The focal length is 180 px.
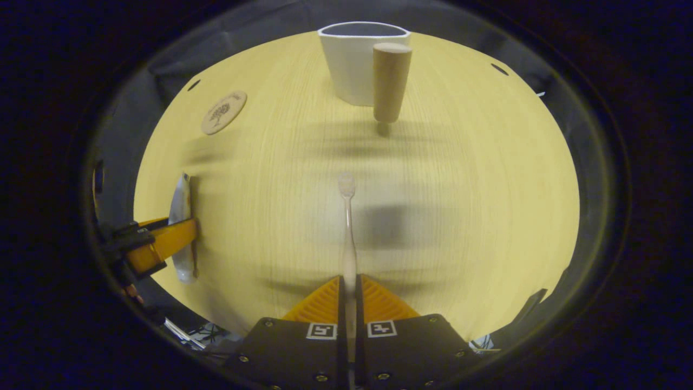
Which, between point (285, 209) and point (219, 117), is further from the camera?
point (219, 117)

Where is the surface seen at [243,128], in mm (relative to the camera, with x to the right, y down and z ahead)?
(-130, -101, 173)

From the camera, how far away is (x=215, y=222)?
160 millimetres

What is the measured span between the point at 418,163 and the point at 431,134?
0.145 feet

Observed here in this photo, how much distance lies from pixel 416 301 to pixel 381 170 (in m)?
0.151

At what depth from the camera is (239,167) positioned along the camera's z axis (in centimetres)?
16.6

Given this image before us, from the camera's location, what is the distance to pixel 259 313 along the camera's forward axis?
0.141 meters

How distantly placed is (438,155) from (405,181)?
0.050m

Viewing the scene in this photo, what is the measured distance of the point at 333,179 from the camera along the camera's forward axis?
0.157m

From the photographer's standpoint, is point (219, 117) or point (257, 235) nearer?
point (257, 235)

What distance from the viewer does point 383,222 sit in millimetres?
149

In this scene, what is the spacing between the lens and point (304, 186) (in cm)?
15.8

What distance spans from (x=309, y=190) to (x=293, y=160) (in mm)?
39

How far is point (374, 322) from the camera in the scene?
0.228 ft

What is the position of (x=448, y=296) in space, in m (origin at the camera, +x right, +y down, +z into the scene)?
(0.105, 0.114, 0.133)

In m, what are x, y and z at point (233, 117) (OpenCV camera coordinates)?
(-0.157, -0.128, 0.175)

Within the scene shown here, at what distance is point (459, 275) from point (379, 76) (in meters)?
0.209

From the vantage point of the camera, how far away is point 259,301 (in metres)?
0.144

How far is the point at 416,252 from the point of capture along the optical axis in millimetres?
143

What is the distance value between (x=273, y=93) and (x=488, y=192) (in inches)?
11.82
